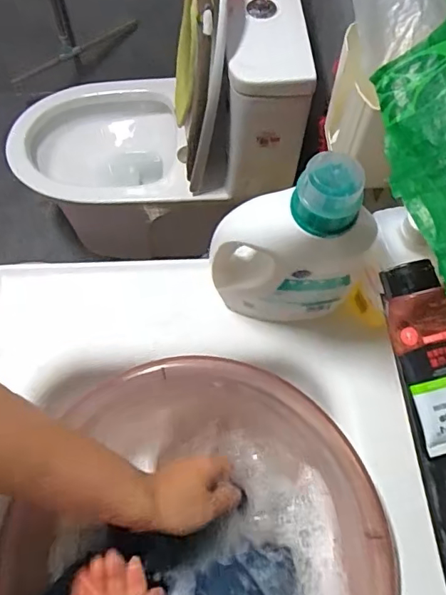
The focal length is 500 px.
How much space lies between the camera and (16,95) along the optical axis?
151.2 cm

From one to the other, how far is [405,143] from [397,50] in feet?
0.13

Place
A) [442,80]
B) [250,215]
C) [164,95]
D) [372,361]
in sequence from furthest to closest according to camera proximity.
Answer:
[164,95]
[372,361]
[250,215]
[442,80]

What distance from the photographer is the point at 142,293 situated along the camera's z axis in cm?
57.5

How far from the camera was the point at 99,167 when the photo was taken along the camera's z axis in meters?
1.35

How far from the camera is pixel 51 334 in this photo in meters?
0.56

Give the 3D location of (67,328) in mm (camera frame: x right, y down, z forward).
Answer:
(-170, 26, 566)

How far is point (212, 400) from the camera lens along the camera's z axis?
0.58 metres

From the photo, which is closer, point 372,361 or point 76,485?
point 76,485

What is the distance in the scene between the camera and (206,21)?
722mm

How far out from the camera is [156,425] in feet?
1.92

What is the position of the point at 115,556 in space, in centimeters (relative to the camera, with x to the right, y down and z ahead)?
(-9.4, 21.3, 49.3)

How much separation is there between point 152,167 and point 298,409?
1.01 meters

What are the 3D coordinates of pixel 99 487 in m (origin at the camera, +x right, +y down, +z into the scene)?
(-0.097, 0.140, 0.436)

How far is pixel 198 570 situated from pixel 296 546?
0.10m

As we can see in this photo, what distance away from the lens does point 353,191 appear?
345 mm

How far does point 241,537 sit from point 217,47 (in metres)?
0.66

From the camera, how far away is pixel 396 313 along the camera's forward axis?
0.39 meters

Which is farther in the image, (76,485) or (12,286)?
(12,286)

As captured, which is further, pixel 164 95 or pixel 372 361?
pixel 164 95

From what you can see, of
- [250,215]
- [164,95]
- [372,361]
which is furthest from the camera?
[164,95]

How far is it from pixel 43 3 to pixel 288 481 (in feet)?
4.42

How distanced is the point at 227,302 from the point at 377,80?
15.01 inches
